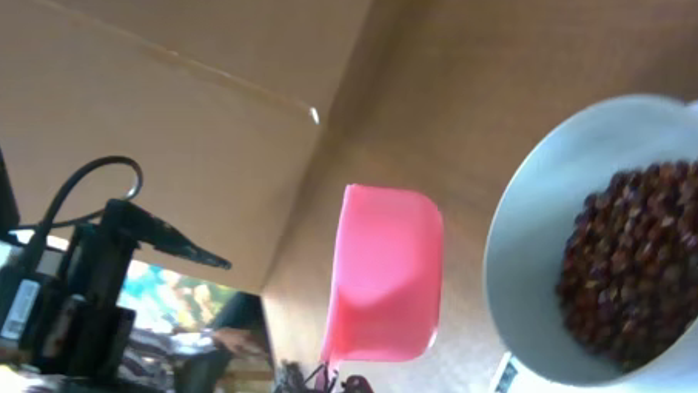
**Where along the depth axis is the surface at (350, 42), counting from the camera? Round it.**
95 cm.

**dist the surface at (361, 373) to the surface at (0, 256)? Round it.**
37 cm.

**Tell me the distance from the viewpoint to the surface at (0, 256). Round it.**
26 cm.

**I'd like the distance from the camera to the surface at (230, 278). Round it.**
103 cm.

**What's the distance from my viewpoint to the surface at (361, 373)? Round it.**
53 cm.

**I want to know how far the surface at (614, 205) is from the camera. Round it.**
24 cm.

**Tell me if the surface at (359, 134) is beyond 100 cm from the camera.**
Nope.

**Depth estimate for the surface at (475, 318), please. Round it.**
39 cm.

